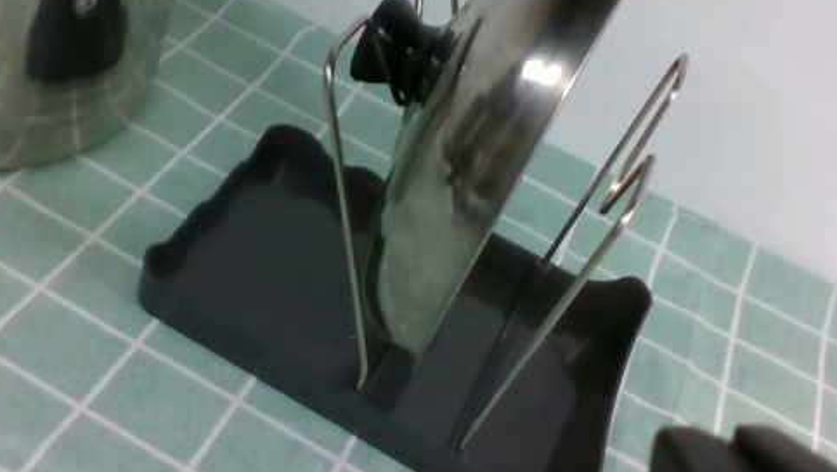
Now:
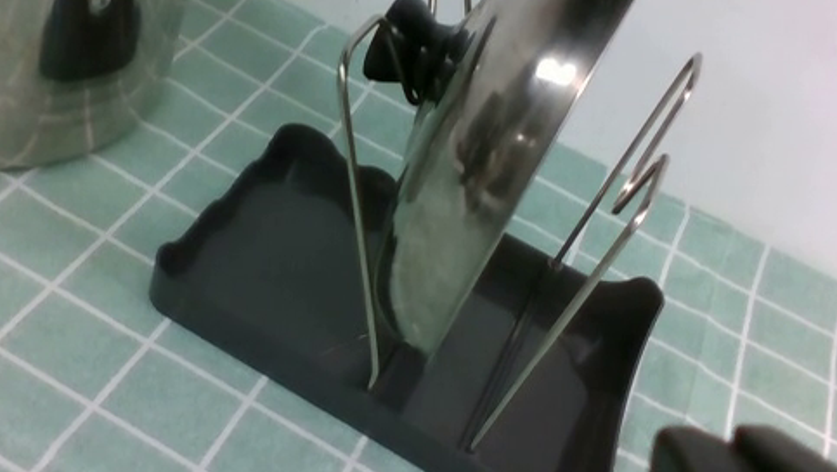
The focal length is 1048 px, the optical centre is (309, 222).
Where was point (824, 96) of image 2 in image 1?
[809, 95]
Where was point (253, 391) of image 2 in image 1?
[242, 392]
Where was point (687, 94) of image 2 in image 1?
[673, 95]
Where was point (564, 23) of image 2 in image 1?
[549, 24]
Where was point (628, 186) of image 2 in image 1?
[615, 186]
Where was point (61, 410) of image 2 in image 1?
[49, 412]
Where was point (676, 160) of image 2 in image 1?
[663, 161]
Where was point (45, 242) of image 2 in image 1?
[33, 243]
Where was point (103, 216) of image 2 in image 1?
[90, 217]
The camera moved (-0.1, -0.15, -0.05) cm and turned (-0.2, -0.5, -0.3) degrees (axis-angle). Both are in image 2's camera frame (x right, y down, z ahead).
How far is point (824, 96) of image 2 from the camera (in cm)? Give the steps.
In image 1: (809, 95)
Lens distortion: small
Corrected for the turn = (809, 95) rotated by (0.2, 0.5, 0.3) degrees = (821, 93)
Shift in x = 821 - 824 = -3 px, too small to triangulate
Depth by eye ≈ 55.6 cm
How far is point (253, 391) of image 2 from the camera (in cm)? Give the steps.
In image 1: (242, 392)
Lens distortion: small
Corrected for the turn = (242, 392) rotated by (0.2, 0.5, 0.3) degrees = (250, 388)
Shift in x = 250 - 253 = -3 px, too small to triangulate
Depth by eye ≈ 43.3 cm
